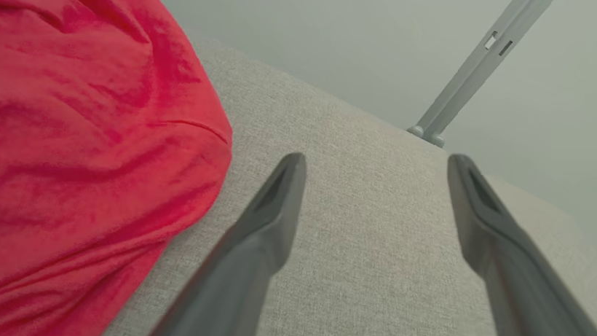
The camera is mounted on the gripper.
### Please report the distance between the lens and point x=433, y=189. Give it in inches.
The distance from the camera to point x=433, y=189 is 14.3 in.

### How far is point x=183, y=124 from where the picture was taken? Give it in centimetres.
The z-distance from the camera to point x=183, y=124 is 21.3 cm.

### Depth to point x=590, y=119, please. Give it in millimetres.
The distance from the camera to point x=590, y=119 is 709 mm.

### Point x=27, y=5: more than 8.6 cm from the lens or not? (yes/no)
Yes

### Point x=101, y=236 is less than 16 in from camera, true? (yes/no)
Yes

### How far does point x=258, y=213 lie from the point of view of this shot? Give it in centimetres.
The camera is separated from point x=258, y=213 by 8.6 cm.

